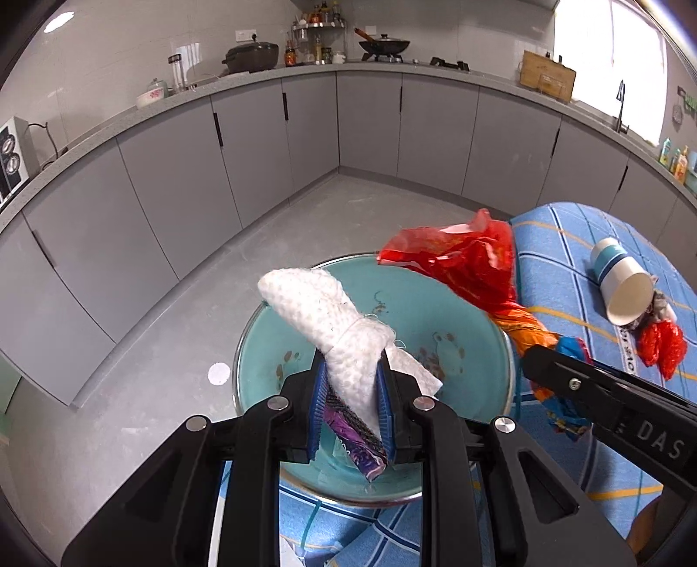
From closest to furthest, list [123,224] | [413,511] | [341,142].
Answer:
[413,511] → [123,224] → [341,142]

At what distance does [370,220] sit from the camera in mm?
1377

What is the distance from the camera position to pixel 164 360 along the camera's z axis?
2.676 feet

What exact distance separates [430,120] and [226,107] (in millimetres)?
996

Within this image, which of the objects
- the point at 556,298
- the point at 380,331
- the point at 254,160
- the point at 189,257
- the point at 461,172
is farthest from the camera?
the point at 461,172

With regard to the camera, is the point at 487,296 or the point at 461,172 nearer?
the point at 487,296

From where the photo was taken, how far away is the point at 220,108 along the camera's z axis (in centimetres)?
78.2

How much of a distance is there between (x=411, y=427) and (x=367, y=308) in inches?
9.37

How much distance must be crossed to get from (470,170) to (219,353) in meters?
1.463

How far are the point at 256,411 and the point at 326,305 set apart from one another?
55 mm

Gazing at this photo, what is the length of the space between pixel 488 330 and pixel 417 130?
1.394 meters

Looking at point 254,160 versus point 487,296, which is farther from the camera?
point 254,160

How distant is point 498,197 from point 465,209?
0.765ft

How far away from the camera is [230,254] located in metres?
1.207

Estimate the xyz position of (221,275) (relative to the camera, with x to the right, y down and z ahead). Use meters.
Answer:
(-0.566, -0.053, 1.111)

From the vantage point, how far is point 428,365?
13.08 inches

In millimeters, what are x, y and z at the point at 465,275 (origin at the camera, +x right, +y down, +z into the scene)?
(57, -6, 122)

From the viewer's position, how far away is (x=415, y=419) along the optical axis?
0.240ft

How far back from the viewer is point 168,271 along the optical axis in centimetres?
91.0

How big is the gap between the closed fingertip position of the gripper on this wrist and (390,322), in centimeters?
19.7

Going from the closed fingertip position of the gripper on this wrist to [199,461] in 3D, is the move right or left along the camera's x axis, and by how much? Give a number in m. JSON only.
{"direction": "left", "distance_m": 0.038}

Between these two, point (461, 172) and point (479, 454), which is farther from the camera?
point (461, 172)

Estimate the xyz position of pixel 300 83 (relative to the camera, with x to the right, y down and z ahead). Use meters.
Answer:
(-0.239, -1.023, 1.050)

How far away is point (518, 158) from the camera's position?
41.04 inches

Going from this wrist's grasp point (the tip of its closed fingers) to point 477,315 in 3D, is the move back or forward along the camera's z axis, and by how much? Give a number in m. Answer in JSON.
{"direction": "forward", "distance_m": 0.092}

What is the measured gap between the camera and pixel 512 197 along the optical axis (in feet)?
3.951

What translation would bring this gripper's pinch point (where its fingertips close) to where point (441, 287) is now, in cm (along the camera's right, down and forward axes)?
(9.0, -3.5, 11.9)
